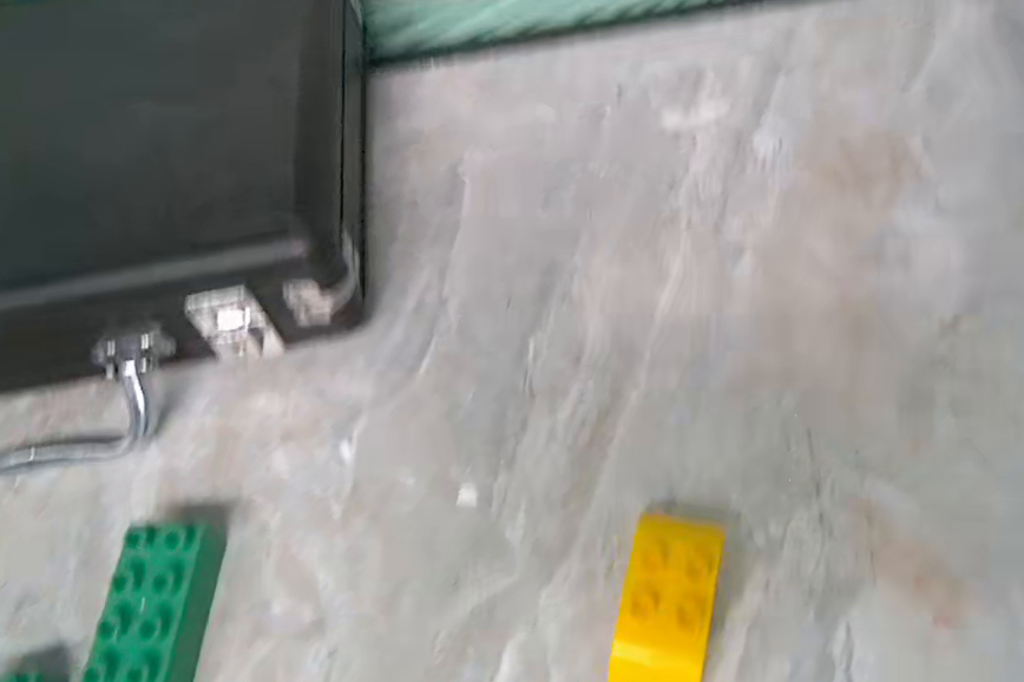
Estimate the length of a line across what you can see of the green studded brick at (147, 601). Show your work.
Real span ≈ 3.8 cm
Edge pixels: (109, 592), (209, 616)
Span in pixels = √((209 - 109)² + (616 - 592)²) = 103 px
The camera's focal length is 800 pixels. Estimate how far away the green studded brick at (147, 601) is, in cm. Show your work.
Depth = focal length × real span / span in pixels = 800 × 3.8 / 103 = 29.5 cm
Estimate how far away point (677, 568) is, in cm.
28.6
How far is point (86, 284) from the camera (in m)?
0.320
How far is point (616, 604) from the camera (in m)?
0.302
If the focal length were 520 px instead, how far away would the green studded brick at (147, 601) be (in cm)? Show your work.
Depth = focal length × real span / span in pixels = 520 × 3.8 / 103 = 19.2 cm
